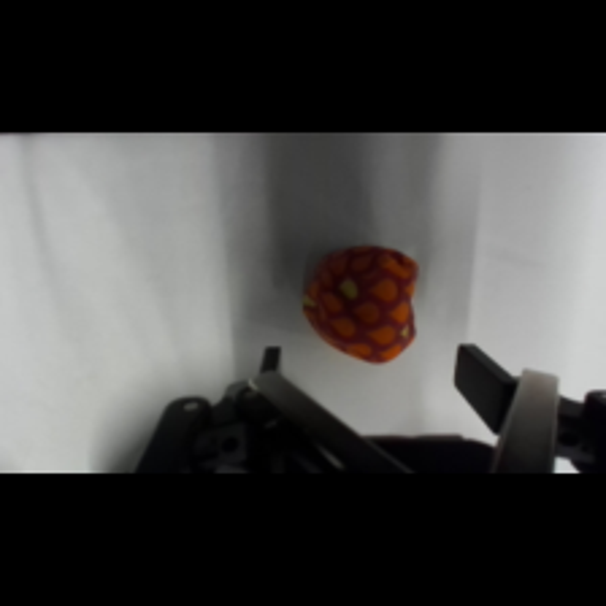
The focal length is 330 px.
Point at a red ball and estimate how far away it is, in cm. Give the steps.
Position in the image: (361, 301)
Edges: (359, 247), (359, 358)
Size in pixels = 358 - 247 = 111 px
True size: about 5.8 cm
Distance from the camera = focal length * true size / size in pixels = 330 * 5.8 / 111 = 17.2 cm
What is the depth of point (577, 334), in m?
0.224
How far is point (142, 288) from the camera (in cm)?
20.4
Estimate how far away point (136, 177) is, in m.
0.190
